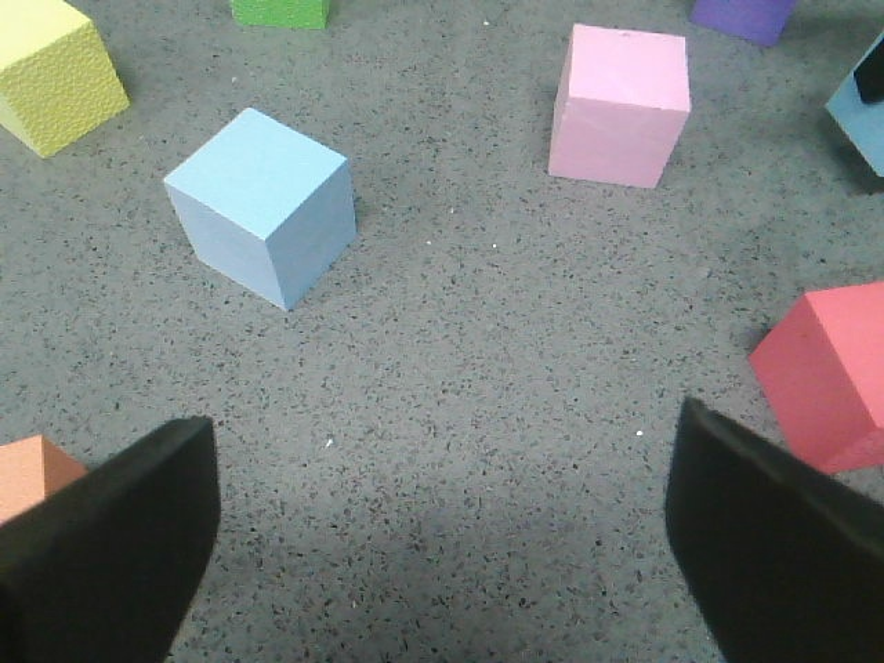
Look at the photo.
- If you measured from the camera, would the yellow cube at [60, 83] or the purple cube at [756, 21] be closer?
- The yellow cube.
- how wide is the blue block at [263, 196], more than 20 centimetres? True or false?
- False.
